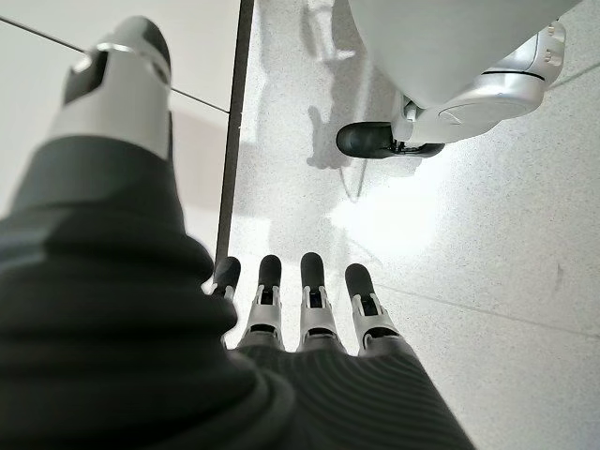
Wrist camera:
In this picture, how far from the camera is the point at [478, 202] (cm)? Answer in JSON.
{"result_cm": 53.0}
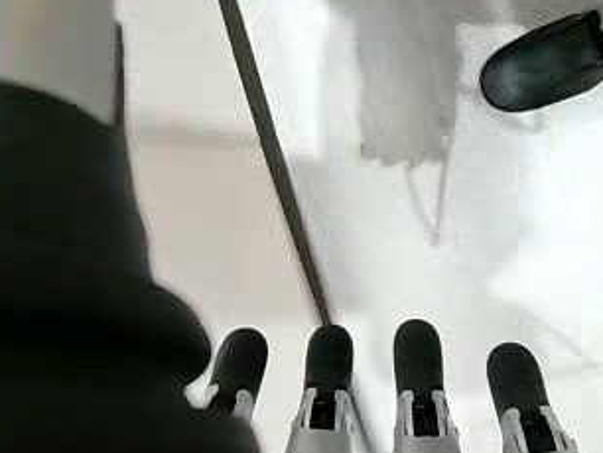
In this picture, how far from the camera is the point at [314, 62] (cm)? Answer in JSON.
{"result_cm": 61.0}
